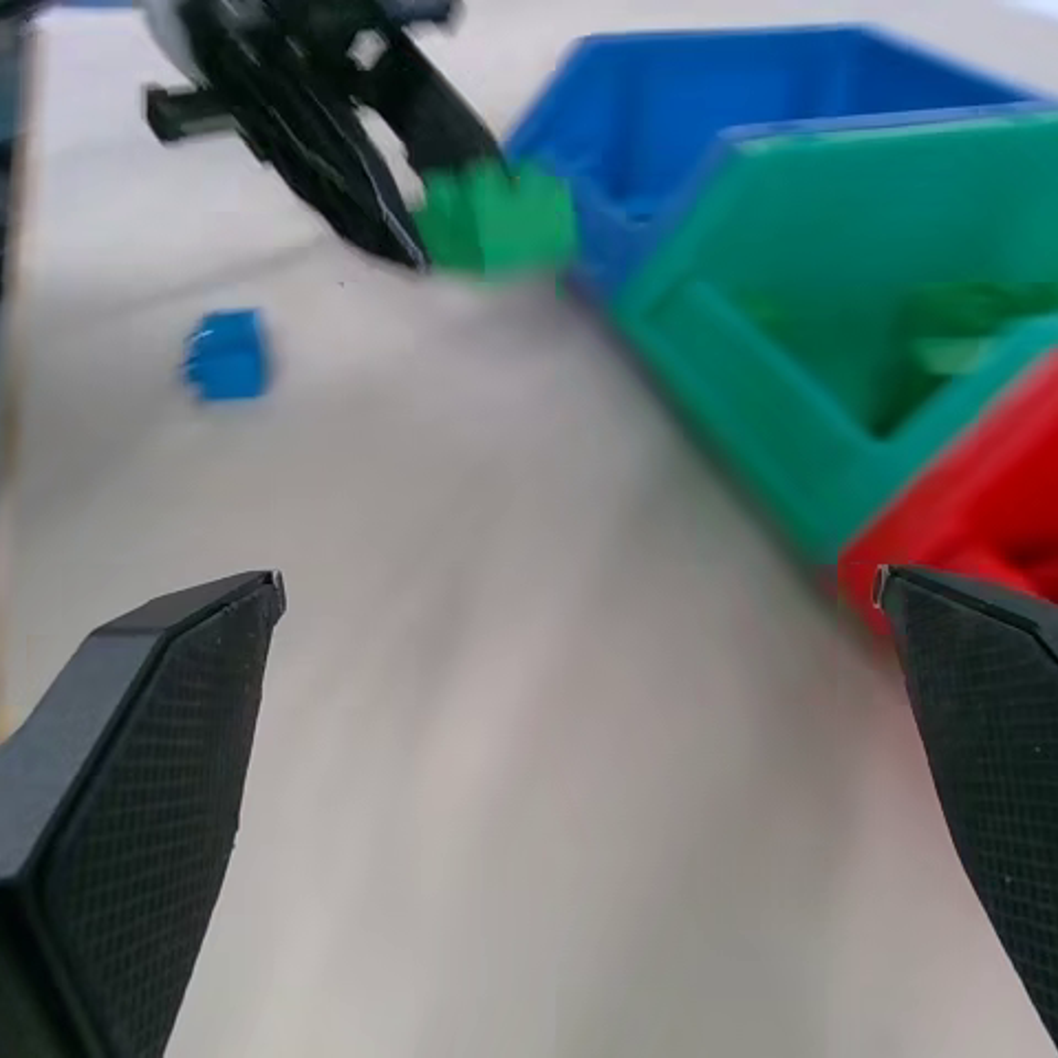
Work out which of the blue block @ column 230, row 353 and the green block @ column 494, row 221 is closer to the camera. Between the blue block @ column 230, row 353 and the green block @ column 494, row 221, the lens is nearest to the green block.
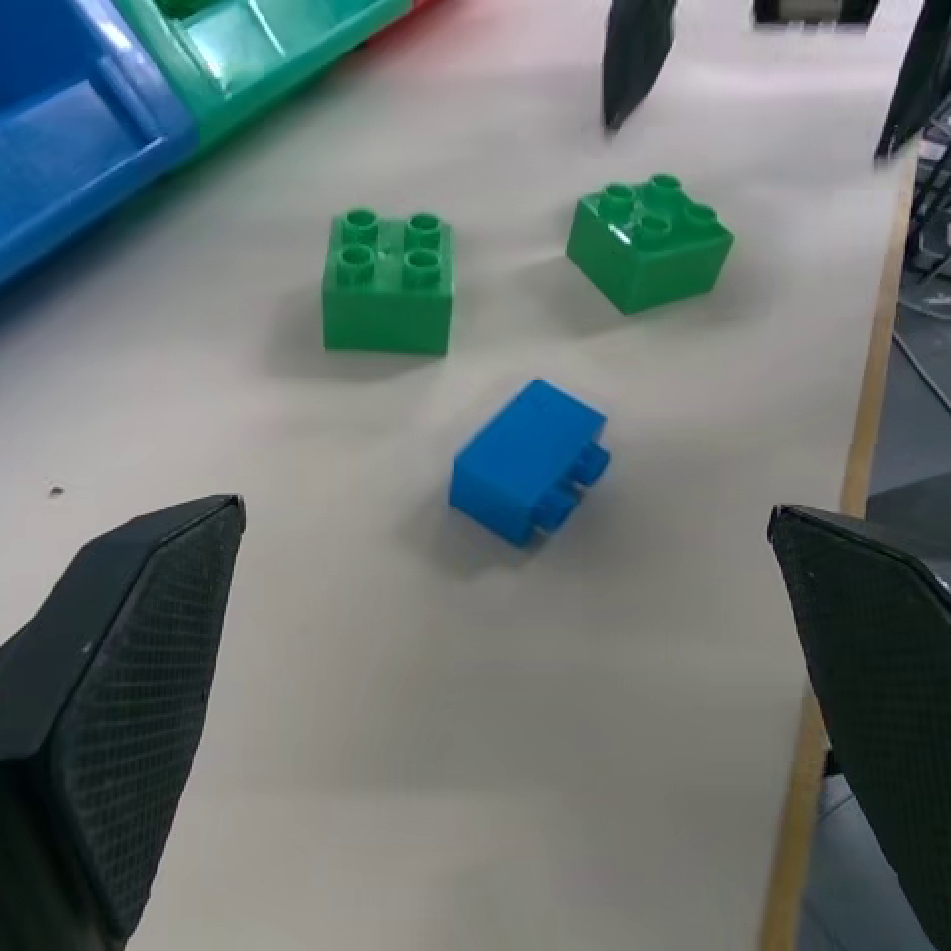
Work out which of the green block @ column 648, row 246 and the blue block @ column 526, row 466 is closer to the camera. Between the green block @ column 648, row 246 and the blue block @ column 526, row 466, the lens is nearest to the blue block.
